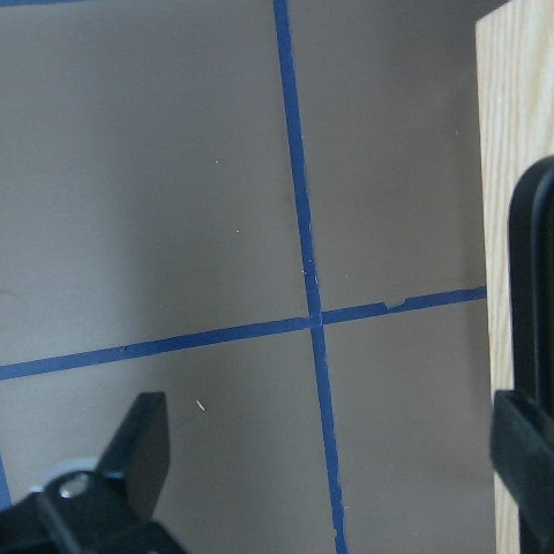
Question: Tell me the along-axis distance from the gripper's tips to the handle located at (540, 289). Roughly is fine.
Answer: 2 centimetres

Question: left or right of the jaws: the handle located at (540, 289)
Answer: right

